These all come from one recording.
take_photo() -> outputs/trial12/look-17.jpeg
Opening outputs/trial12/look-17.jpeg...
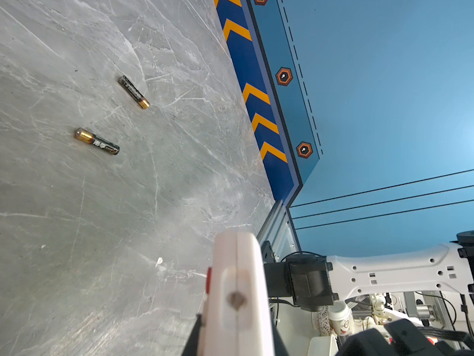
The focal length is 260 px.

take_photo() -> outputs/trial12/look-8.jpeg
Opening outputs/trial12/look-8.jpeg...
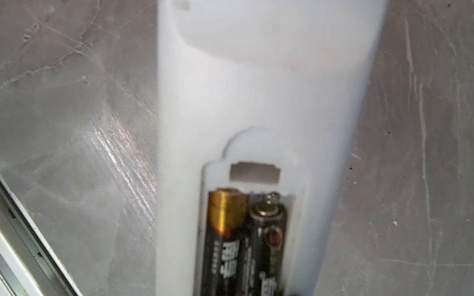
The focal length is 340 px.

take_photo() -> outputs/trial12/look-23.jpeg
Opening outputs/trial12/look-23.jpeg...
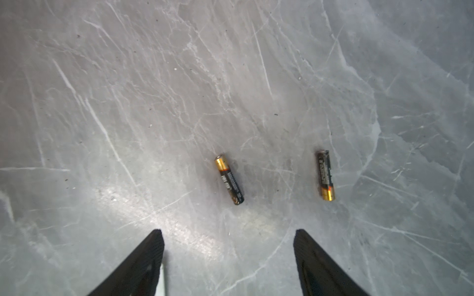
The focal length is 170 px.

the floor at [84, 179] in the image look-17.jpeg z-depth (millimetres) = 243
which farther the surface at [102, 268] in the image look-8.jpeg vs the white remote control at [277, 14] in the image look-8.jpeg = surface at [102, 268] in the image look-8.jpeg
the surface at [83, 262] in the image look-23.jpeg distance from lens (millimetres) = 148
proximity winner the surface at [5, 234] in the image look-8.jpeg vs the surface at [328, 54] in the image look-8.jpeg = surface at [328, 54] in the image look-8.jpeg
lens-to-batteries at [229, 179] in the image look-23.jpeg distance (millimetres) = 145
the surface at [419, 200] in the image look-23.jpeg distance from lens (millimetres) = 168
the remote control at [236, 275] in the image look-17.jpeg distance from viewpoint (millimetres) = 73
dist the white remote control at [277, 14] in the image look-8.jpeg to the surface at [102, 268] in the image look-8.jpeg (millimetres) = 229
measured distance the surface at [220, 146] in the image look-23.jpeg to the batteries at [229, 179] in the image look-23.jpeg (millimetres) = 30
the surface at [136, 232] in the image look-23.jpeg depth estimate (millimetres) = 151
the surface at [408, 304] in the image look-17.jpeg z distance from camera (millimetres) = 893
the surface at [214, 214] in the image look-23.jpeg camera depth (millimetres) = 155
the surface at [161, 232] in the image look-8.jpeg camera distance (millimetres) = 92
